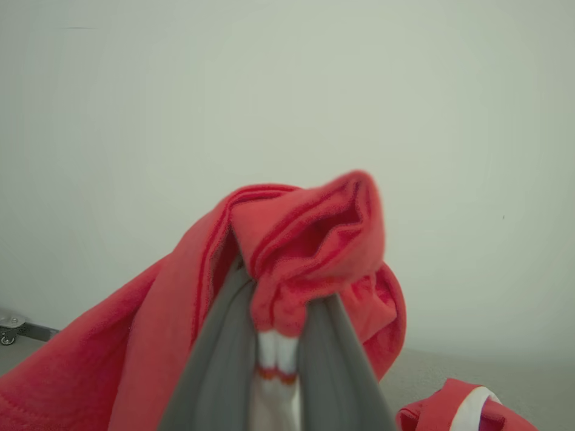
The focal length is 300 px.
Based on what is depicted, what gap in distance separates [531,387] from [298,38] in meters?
0.775

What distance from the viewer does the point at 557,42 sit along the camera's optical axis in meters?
0.618

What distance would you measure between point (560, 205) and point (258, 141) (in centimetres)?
67.8

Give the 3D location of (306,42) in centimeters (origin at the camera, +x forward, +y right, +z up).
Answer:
(64.4, 3.7, 35.4)

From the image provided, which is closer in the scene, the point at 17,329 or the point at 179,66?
the point at 179,66

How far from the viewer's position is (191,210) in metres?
0.735

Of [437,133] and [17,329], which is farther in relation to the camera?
[17,329]

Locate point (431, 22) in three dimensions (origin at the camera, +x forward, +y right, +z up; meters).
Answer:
(0.623, 0.277, 0.374)

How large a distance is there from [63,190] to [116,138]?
0.209 m

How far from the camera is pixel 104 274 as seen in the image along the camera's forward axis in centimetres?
78.6

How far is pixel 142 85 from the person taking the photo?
68.2cm

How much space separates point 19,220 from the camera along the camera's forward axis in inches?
29.95

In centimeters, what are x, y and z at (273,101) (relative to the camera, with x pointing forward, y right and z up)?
(67.3, -3.3, 24.8)

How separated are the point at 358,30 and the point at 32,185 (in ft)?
2.855

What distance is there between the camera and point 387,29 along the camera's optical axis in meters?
0.630

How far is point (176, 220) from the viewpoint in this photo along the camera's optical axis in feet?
2.441

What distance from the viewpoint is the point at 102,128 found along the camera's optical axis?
0.706 metres

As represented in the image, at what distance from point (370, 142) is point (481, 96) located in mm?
230

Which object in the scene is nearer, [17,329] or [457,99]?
[457,99]

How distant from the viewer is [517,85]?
0.640m

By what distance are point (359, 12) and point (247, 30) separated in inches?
8.95
